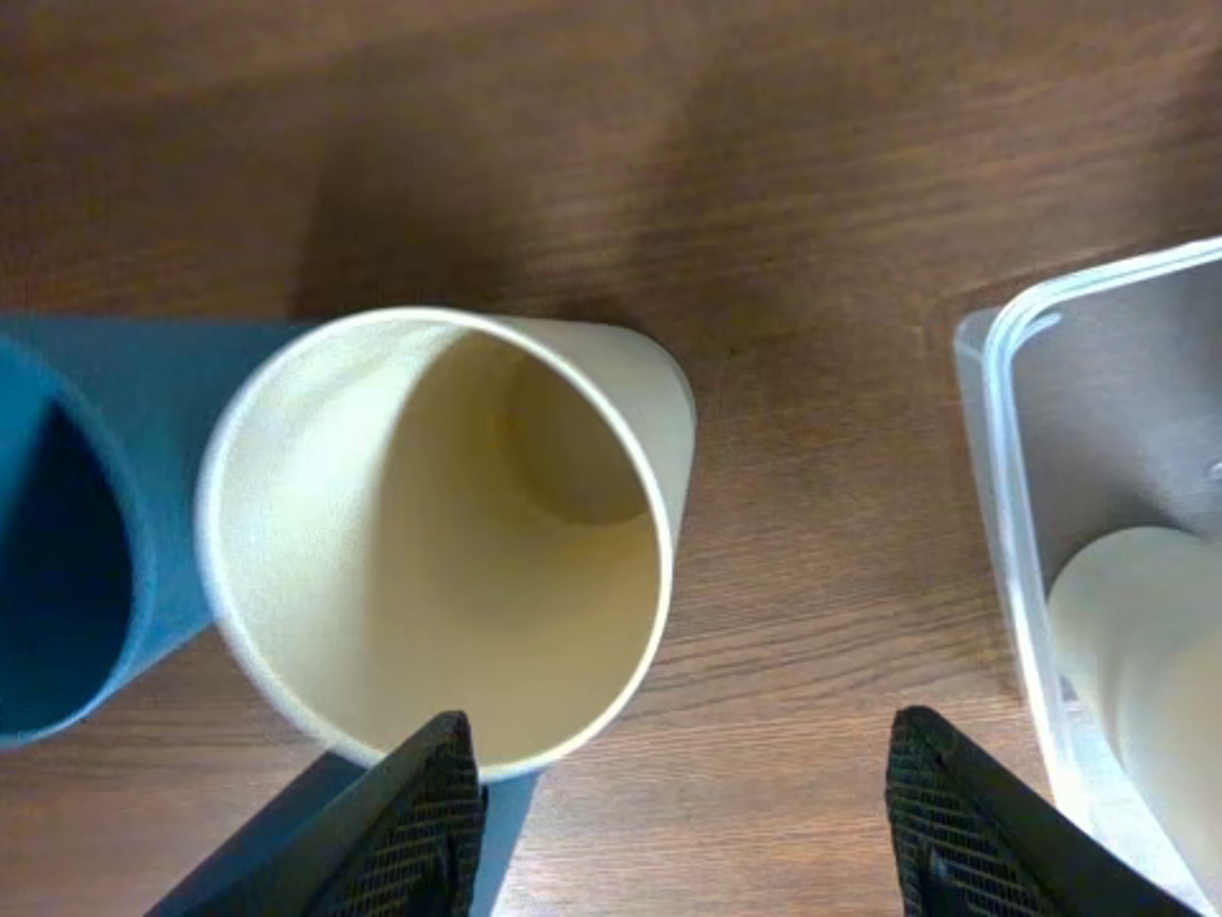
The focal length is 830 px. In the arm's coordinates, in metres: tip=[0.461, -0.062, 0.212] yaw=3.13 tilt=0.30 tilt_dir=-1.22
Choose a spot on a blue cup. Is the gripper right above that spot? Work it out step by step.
Blue cup: at (36, 523)
Going straight down, the gripper lands at: (754, 446)
Offset right in the image ≈ -0.184 m
Offset up in the image ≈ -0.005 m
Image right, in the arm's axes = (cos(yaw), sin(yaw)) = (cos(3.13), sin(3.13)) = (-1.000, 0.012)
Image up, in the arm's axes = (-sin(yaw), cos(yaw)) = (-0.012, -1.000)
Move = offset right × image right + offset up × image up = -0.184 × (-1.000, 0.012) + (-0.005) × (-0.012, -1.000) = (0.184, 0.003) m
Target = tip + move = (0.461, -0.062) + (0.184, 0.003) = (0.645, -0.059) m
Distance to move = √(0.184² + 0.003²) = 0.184 m
Lined up (within 0.02 m)? 0.184 ≥ 0.02, so no
